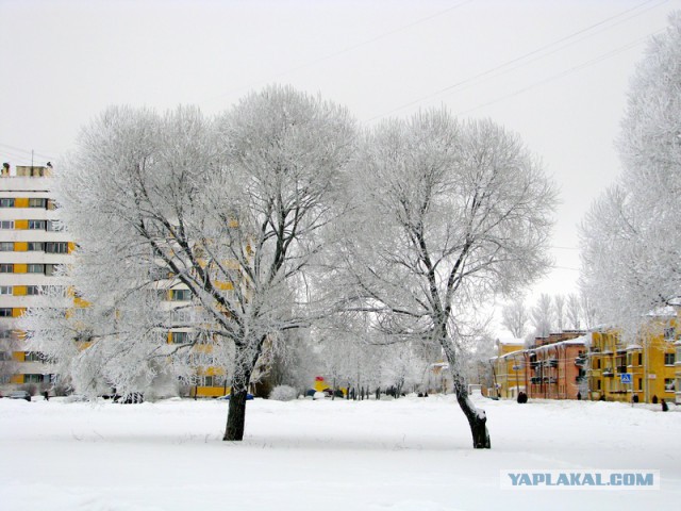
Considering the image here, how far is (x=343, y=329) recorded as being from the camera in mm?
23984

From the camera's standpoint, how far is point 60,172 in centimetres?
2506

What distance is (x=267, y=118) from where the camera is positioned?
25.4 meters

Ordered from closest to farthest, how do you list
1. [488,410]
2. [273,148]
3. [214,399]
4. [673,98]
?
[673,98]
[273,148]
[488,410]
[214,399]

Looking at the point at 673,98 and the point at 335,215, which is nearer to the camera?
the point at 673,98

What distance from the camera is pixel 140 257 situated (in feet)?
80.8

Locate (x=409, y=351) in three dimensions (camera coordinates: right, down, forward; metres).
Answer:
(2.36, 3.31, 24.47)

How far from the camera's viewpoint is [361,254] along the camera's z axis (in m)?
23.6

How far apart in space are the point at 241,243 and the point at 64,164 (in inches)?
271

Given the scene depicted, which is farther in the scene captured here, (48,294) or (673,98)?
(48,294)

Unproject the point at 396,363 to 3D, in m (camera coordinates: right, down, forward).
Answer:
(2.06, 3.98, 26.30)

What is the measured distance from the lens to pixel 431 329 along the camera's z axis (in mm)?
23734

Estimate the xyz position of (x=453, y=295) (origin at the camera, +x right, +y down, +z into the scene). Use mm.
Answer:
(3790, 1335, 23844)

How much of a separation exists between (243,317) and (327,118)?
307 inches

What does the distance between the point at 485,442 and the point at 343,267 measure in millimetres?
7937

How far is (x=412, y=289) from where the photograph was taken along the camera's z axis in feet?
77.4

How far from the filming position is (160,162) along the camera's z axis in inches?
969

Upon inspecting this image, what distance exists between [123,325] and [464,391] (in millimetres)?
12103

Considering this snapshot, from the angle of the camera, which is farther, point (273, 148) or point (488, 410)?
point (488, 410)

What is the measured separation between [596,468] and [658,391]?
68569mm

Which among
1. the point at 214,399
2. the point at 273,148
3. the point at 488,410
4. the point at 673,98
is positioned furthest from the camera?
the point at 214,399

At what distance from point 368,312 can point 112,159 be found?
10.1 metres

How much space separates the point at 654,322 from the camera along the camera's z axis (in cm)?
2395
